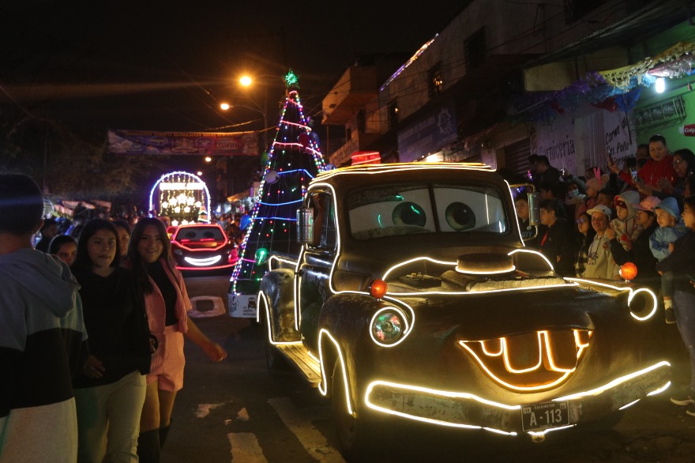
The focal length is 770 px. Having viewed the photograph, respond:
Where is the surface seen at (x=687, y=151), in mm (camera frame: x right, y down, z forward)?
(4152, -978, 9138)

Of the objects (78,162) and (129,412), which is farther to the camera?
(78,162)

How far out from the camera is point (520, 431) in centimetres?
492

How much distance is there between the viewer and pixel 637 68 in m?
11.1

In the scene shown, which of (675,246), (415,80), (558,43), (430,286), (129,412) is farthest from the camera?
(415,80)

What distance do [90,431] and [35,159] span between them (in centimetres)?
3359

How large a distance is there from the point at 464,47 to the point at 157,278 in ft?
66.2

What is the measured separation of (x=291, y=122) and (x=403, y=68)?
51.3 ft

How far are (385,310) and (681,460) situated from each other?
251 cm

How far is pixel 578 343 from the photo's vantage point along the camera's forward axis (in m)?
5.38

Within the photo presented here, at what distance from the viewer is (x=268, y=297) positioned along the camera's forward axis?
30.5 ft

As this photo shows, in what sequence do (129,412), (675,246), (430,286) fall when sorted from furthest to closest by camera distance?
(675,246) → (430,286) → (129,412)

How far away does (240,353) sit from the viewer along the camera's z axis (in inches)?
439

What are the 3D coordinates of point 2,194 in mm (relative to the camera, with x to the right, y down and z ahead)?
(-1347, -147, 3142)

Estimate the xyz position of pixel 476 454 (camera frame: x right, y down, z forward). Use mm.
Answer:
(1018, 1748, 6072)

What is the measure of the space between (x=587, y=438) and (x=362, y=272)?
7.52 feet

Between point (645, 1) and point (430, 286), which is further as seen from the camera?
point (645, 1)

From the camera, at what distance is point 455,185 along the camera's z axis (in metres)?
7.46

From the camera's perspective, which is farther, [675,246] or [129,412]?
[675,246]

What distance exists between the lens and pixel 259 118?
36.2 metres

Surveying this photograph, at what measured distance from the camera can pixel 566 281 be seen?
6.10 metres

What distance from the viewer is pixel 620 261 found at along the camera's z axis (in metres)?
8.72

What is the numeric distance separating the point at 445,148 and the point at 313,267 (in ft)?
49.7
